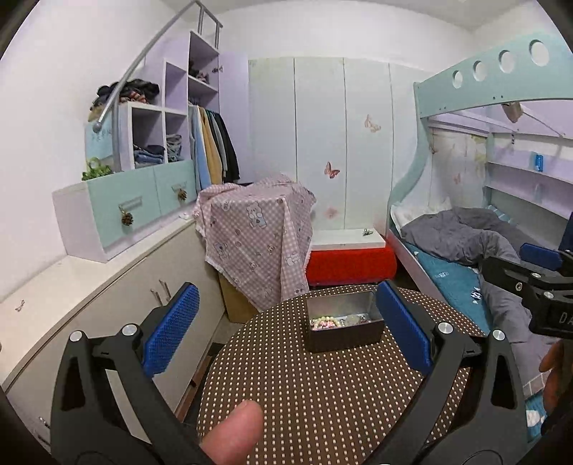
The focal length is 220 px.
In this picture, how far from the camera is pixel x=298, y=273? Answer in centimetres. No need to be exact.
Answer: 107 cm.
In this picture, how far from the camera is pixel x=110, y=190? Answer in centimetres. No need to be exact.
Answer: 59 cm.
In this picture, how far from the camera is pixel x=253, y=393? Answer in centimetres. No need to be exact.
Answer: 27 cm.
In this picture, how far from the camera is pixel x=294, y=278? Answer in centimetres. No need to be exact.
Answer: 106 cm.
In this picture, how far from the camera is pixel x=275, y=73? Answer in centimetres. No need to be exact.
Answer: 147 cm.
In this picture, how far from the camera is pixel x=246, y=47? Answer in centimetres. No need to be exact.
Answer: 141 cm.
